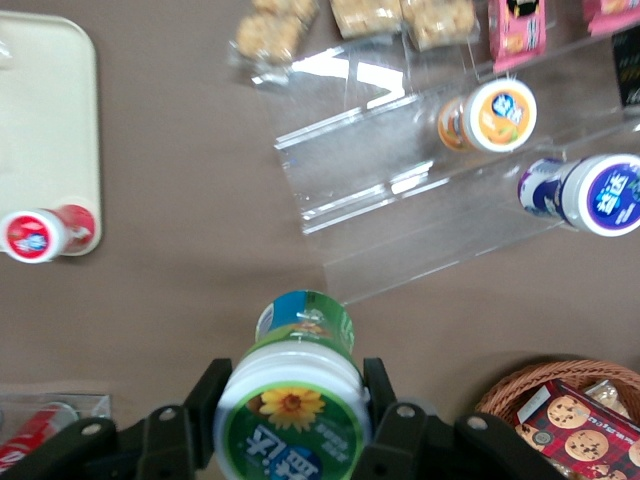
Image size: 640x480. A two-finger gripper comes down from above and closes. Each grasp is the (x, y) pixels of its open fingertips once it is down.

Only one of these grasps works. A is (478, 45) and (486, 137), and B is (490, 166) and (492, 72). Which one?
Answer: B

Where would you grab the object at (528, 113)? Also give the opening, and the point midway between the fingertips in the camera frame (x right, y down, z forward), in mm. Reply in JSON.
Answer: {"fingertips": [[478, 75], [492, 164]], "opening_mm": 77, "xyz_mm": [139, -103, 330]}

